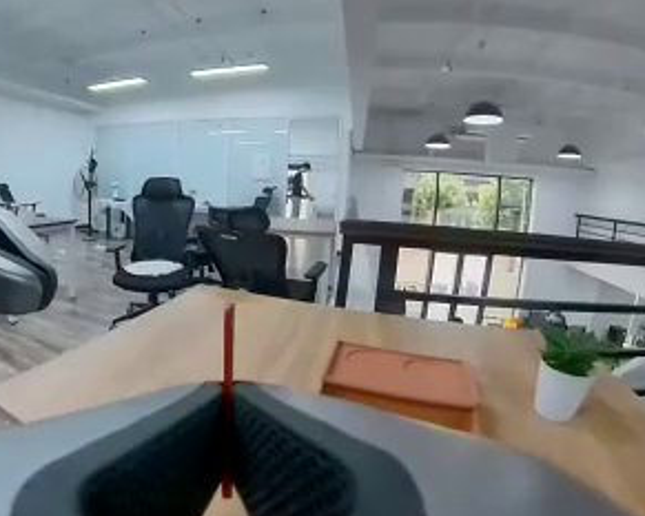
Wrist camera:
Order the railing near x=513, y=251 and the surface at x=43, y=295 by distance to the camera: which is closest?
Looks like the surface at x=43, y=295.
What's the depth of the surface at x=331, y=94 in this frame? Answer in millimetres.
5464mm.
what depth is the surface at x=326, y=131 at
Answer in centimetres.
559.6cm, roughly.
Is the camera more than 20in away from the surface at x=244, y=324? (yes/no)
Yes.
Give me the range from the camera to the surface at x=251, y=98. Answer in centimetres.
536.9cm from the camera.
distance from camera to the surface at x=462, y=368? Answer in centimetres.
Looks like 62.6cm.
